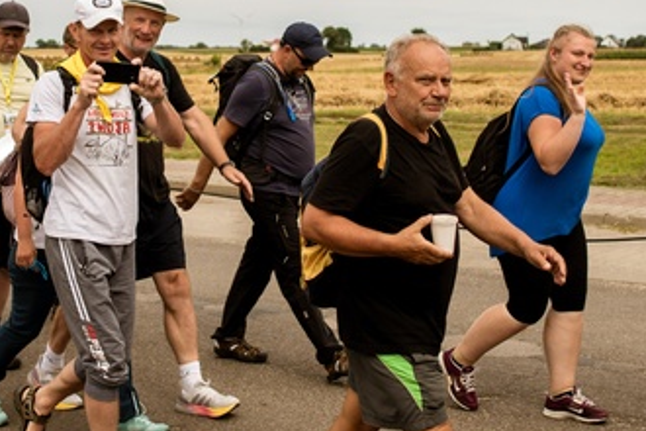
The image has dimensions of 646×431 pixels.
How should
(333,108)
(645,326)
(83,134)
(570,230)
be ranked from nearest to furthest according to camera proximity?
(83,134), (570,230), (645,326), (333,108)

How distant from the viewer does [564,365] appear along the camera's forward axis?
649 cm

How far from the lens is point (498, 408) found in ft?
22.2

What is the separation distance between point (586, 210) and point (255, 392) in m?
7.28

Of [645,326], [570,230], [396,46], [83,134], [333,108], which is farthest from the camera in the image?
[333,108]

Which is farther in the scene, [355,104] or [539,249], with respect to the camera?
[355,104]

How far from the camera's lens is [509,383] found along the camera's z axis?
7.29 meters

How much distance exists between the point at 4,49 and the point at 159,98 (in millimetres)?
1863

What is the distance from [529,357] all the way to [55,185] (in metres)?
3.42

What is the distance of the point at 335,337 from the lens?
7.54 m

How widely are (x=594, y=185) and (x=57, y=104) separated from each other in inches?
448

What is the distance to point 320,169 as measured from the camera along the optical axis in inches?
180

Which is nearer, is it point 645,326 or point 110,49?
point 110,49

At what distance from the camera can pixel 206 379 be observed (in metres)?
7.26

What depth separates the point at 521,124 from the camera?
6232 millimetres

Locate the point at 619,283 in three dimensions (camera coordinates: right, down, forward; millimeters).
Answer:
(2064, 467, 10237)

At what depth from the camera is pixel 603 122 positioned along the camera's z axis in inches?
1173

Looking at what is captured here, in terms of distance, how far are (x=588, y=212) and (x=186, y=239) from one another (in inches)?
156

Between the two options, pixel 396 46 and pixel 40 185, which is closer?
pixel 396 46

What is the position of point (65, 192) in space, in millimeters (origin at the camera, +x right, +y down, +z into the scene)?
(-977, -84, 5309)

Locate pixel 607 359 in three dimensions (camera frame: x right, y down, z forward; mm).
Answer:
(1512, 765, 7828)

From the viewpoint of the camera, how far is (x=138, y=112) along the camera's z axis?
5.59 m

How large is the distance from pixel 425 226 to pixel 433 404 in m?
0.55
